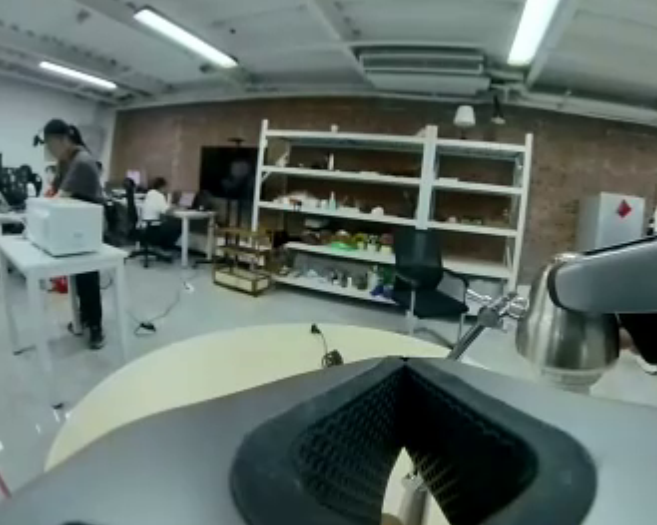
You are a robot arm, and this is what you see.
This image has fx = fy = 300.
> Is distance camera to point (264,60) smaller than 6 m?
yes
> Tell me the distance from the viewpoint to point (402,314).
3.12 m
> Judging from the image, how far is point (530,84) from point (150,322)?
4.34 m
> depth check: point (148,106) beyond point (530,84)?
yes
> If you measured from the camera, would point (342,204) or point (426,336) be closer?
point (426,336)
